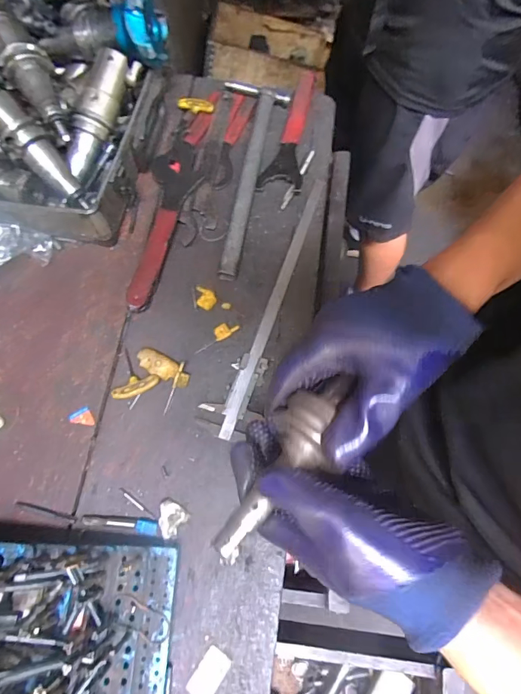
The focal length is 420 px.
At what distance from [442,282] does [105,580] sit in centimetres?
41.1

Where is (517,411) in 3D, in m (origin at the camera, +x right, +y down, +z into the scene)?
(0.174, 0.044, 0.284)

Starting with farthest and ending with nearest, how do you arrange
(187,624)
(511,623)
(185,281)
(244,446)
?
(185,281), (187,624), (244,446), (511,623)

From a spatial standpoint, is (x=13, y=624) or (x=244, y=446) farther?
(x=13, y=624)

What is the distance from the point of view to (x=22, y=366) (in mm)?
521

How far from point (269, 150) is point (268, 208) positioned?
0.098 metres

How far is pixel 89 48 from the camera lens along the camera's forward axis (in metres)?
0.559

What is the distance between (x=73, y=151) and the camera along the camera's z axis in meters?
0.529

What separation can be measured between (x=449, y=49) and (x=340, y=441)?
0.694 meters

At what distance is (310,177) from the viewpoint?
0.621 metres

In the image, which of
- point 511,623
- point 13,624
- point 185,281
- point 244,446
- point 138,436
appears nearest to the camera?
point 511,623

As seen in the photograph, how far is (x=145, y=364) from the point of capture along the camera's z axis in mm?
515

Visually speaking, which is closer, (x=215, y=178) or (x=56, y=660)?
(x=56, y=660)

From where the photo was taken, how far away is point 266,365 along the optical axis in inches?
20.59

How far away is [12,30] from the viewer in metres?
0.512

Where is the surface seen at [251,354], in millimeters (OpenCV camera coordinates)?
(-12, 9, 527)

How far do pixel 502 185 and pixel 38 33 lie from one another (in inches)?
61.32

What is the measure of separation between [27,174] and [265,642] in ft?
1.943

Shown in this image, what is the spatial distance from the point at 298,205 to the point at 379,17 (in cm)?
34.1

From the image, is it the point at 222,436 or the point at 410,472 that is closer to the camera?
the point at 410,472

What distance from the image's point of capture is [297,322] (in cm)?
55.4

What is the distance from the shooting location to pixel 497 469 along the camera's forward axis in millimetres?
281

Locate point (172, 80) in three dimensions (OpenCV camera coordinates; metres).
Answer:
(-0.138, -0.418, 0.657)
